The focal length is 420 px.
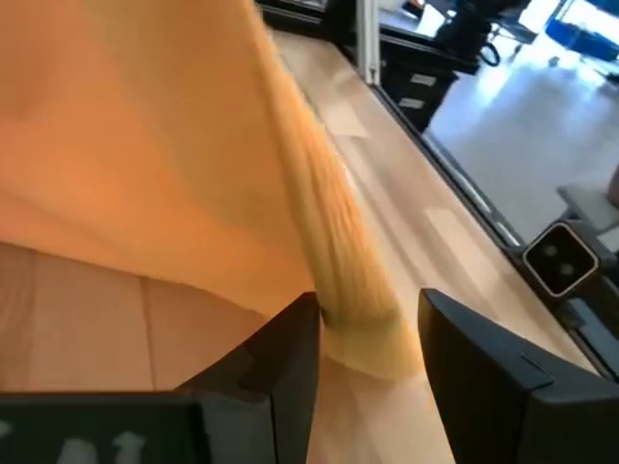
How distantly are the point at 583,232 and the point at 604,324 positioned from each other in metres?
0.067

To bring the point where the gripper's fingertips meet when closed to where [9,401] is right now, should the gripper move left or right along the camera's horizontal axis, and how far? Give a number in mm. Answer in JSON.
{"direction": "left", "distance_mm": 41}

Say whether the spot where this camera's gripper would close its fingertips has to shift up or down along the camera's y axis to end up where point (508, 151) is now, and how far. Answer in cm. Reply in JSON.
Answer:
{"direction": "up", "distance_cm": 48.6}

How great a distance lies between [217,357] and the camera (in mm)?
201

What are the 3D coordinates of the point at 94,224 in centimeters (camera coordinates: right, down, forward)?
(-10.1, -0.3, 20.1)

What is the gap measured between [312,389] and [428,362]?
0.028m

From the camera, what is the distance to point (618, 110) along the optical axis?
11.212ft

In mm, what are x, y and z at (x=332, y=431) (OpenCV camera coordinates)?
(11, 93, 192)

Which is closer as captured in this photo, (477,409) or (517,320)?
(477,409)

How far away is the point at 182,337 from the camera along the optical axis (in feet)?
0.667

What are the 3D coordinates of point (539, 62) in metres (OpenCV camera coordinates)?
(2.122, -1.563, 3.741)

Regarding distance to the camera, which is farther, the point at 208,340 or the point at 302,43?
the point at 302,43

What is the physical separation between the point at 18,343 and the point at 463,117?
270.7cm

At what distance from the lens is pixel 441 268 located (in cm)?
30.5

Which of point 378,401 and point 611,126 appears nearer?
point 378,401

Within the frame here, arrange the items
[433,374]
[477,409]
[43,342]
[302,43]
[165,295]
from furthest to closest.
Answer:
[302,43]
[165,295]
[43,342]
[433,374]
[477,409]

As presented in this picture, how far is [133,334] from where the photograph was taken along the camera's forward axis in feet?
0.643

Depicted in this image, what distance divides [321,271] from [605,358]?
0.285 m

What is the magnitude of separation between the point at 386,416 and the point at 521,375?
0.162m

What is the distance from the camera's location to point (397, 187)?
1.213 feet

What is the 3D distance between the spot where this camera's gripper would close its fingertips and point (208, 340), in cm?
12.1

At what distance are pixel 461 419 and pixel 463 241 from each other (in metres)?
0.281

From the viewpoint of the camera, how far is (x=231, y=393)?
5.7cm

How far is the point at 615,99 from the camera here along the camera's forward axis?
11.583 ft

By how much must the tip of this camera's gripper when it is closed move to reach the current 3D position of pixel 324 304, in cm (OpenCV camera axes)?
(-1.1, -0.1, 0.1)

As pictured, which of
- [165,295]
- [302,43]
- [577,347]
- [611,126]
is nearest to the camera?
[165,295]

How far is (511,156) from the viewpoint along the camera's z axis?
231.8 centimetres
